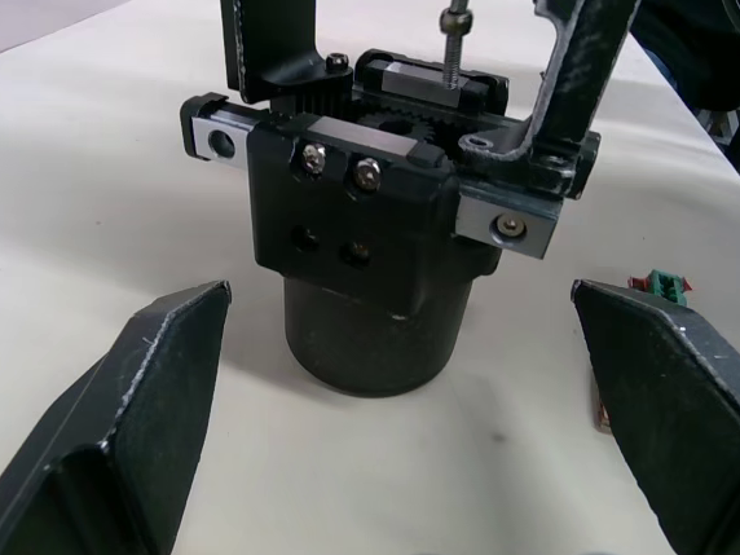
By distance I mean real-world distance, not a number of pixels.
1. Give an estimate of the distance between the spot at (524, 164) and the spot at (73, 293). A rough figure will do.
125 mm
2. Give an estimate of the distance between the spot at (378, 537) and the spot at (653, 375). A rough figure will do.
59 mm
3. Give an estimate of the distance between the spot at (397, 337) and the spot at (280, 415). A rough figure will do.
34 mm
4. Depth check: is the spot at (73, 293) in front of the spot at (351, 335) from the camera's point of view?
no
